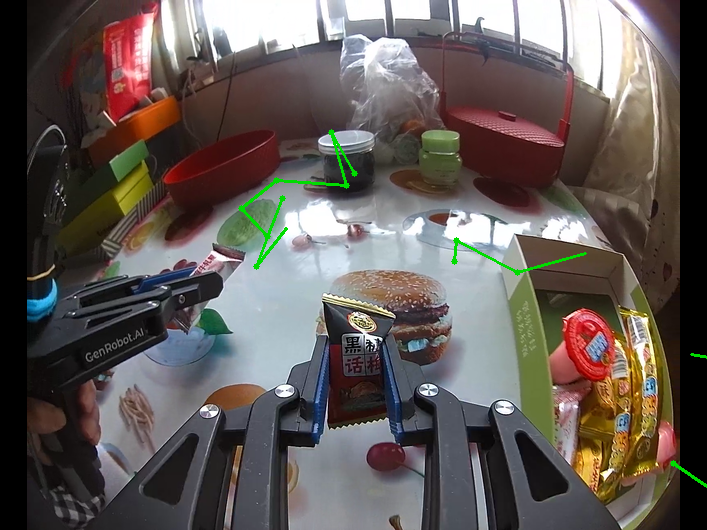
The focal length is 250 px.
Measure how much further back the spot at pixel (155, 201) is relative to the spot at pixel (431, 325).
About 9.1 in further away.
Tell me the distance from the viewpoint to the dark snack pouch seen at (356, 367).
It's about 4.1 in away.
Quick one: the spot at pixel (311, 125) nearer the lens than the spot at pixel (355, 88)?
no
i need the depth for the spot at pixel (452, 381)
Estimated at 5.3 in.
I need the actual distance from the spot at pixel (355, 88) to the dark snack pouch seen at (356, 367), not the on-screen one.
They're about 16.6 in apart.
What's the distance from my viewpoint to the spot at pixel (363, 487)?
Approximately 3.9 in.
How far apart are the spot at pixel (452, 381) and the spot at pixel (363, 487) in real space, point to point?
Roughly 3.2 in.
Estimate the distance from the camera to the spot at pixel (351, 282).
The depth is 7.8 in.
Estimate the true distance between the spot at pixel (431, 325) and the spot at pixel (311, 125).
Roughly 20.2 in in a straight line.
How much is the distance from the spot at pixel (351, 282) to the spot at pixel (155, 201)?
I get 19.4 in.
